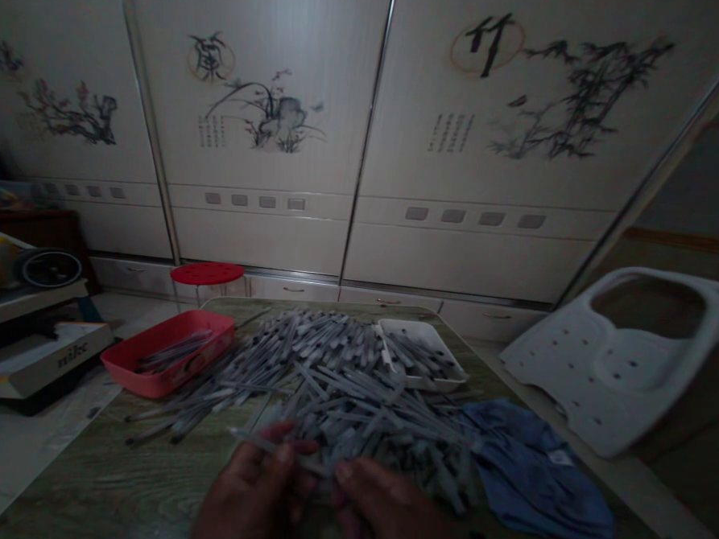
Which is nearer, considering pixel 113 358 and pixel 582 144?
pixel 113 358

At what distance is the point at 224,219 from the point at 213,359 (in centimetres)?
111.3

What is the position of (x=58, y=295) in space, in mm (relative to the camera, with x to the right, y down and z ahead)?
(-1255, 144, 858)

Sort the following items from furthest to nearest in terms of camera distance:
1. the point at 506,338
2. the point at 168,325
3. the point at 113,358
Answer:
the point at 506,338, the point at 168,325, the point at 113,358

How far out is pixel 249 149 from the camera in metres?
1.09

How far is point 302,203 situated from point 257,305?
29.86 inches

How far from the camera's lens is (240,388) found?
0.39 metres

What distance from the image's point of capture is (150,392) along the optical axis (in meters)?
0.34

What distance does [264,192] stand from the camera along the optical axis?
1.20 m

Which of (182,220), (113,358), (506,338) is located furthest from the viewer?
(506,338)

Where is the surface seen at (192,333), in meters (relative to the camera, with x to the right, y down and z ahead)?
(-0.368, 0.190, 0.506)

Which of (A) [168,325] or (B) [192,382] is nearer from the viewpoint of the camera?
(B) [192,382]

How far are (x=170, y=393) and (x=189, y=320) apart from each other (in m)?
0.19

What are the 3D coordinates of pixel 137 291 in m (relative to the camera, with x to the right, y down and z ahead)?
(-1.499, 0.196, 1.486)

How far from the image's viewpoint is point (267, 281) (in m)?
1.38

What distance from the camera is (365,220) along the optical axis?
1216mm

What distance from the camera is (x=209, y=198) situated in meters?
1.22

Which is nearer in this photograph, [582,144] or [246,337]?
[246,337]

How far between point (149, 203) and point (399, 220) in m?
1.32

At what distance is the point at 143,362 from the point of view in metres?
0.40

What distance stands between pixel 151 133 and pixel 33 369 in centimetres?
134.2

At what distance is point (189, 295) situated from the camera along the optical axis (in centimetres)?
131.7

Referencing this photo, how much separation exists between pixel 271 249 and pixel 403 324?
947 millimetres
